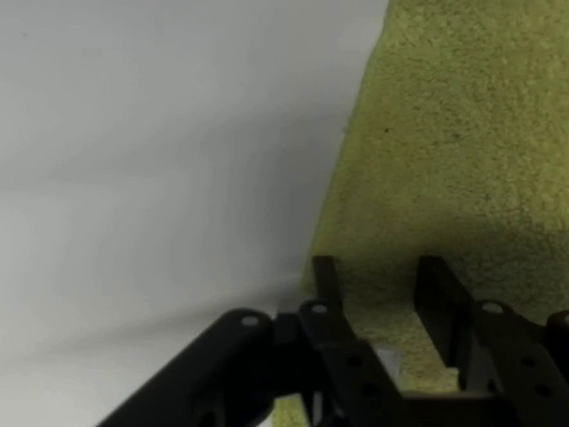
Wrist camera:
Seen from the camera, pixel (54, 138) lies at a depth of 17.7 cm.
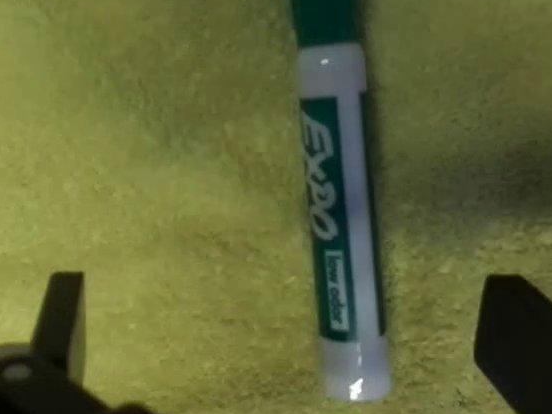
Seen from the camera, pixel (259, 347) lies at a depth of 22.1 cm.
